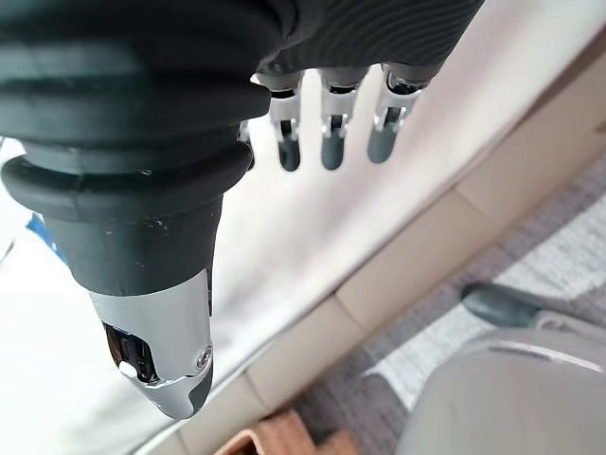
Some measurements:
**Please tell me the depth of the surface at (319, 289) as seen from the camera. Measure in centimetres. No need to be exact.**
39

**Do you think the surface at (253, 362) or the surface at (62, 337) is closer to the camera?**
surface at (62, 337)

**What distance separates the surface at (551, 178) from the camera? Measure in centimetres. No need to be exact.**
33

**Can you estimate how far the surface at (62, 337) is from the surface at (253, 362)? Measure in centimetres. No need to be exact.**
26

